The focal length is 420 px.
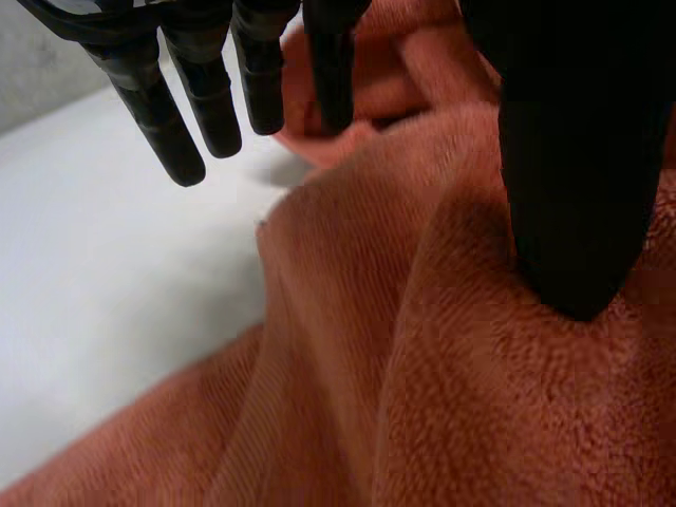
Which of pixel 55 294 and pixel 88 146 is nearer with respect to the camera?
pixel 55 294

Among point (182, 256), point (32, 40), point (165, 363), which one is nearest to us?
point (165, 363)

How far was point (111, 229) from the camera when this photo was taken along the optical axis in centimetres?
37.3

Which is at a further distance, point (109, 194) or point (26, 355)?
point (109, 194)

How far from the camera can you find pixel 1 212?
1.336ft

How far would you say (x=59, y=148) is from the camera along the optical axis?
1.674 feet

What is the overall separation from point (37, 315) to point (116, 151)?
0.26 m

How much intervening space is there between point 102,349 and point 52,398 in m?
0.04

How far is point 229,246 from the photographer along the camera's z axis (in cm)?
34.2

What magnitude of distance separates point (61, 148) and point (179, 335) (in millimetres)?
380

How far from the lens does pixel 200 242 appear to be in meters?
0.35

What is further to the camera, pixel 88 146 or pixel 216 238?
pixel 88 146

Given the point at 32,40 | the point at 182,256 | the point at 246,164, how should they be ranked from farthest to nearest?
the point at 32,40 > the point at 246,164 > the point at 182,256

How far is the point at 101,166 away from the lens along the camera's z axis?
1.520ft

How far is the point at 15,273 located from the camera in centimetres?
33.6

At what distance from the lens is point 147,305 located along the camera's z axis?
301 mm

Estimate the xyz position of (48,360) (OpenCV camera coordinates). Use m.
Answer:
(-0.193, 0.069, 0.272)

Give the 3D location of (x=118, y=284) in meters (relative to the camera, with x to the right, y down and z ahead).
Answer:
(-0.171, 0.021, 0.320)

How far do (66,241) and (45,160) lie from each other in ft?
0.64

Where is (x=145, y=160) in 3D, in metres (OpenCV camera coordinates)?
(-0.219, -0.110, 0.466)

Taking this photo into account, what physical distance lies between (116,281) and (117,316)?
0.04m

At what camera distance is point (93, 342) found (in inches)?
11.04

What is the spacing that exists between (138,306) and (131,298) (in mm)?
12
